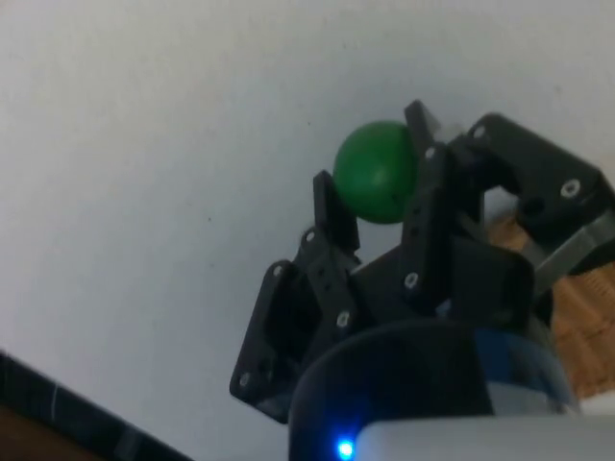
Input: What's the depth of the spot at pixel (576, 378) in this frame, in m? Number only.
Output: 0.486
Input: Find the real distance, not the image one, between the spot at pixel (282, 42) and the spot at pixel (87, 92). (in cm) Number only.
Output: 14.3
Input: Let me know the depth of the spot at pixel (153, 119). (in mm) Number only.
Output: 413
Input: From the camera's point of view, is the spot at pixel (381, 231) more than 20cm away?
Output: yes
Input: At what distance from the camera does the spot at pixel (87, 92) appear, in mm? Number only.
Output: 404
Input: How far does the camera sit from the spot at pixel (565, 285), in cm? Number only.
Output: 46.5
